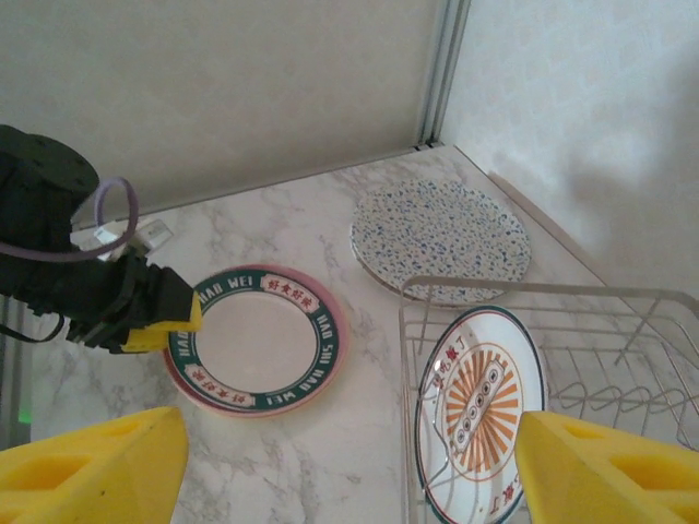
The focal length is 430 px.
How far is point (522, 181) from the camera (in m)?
0.682
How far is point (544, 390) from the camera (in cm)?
28.9
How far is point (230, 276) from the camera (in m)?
0.534
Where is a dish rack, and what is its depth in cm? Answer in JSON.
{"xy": [617, 346], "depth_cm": 52.4}
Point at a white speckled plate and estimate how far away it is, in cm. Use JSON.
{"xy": [433, 228], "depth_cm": 63.0}
